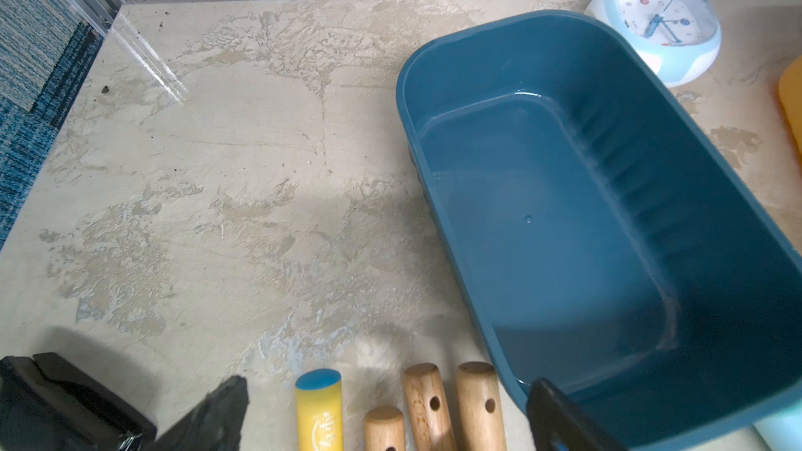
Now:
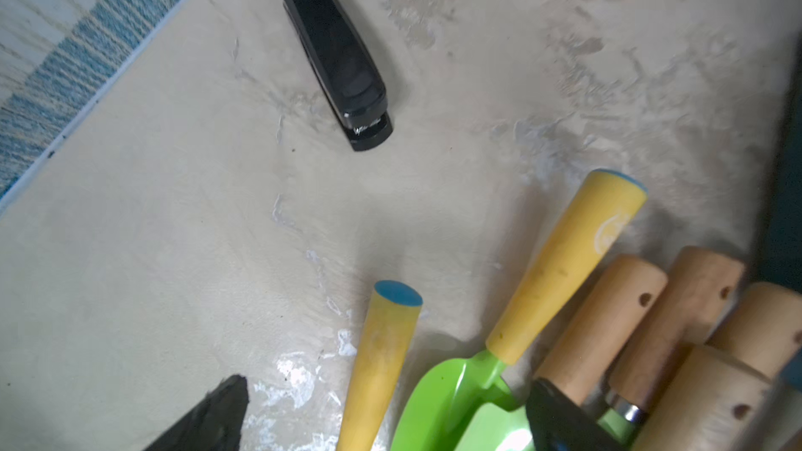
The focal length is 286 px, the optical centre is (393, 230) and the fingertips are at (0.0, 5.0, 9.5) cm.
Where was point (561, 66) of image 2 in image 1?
[272, 273]
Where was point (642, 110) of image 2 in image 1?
[344, 265]
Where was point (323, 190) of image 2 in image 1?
out of view
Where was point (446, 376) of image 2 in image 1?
out of view
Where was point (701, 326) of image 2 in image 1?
[437, 443]
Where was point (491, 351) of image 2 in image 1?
out of view
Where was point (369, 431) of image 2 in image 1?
out of view
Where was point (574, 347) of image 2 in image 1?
out of view
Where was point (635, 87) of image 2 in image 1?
[331, 252]
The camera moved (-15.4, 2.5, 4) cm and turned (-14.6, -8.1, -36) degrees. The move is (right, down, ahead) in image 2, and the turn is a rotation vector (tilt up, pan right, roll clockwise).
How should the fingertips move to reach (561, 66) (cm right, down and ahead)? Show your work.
Match in image 1: (272, 273)
Lens distortion: small
With the camera's turn undone = (272, 273) rotated by (14.6, 8.1, 36) degrees = (333, 138)
Shift in x = 333 − 561 = -228 px
Pixels from centre = 333 − 393 = -60 px
Depth = (focal length × move right − pixels from centre × move ahead) ÷ shift = (286 × (-15.4) − (-60) × 4) ÷ (-228) = (-4404.4 − (-240)) ÷ (-228) = -4164.4 ÷ (-228) = 18.3 cm
Right of the camera ≈ 10.8 cm
Down from the camera ≈ -9.9 cm
From the fingertips = (right, down, depth) − fingertips = (10.8, -9.9, 18.3) − (0.0, 5.0, 9.5) = (10.8, -14.9, 8.8) cm
Between the fingers? no
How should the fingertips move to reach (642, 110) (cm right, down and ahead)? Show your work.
Match in image 1: (344, 265)
Lens distortion: small
With the camera's turn undone = (344, 265) rotated by (14.6, 8.1, 36) degrees = (393, 173)
Shift in x = 393 − 642 = -249 px
Pixels from centre = 393 − 393 = 0 px
Depth = (focal length × move right − pixels from centre × move ahead) ÷ shift = (286 × (-15.4) − 0 × 4) ÷ (-249) = (-4404.4 − 0) ÷ (-249) = -4404.4 ÷ (-249) = 17.7 cm
Right of the camera ≈ 15.5 cm
Down from the camera ≈ -6.9 cm
From the fingertips = (right, down, depth) − fingertips = (15.5, -6.9, 17.7) − (0.0, 5.0, 9.5) = (15.5, -11.9, 8.2) cm
Between the fingers? no
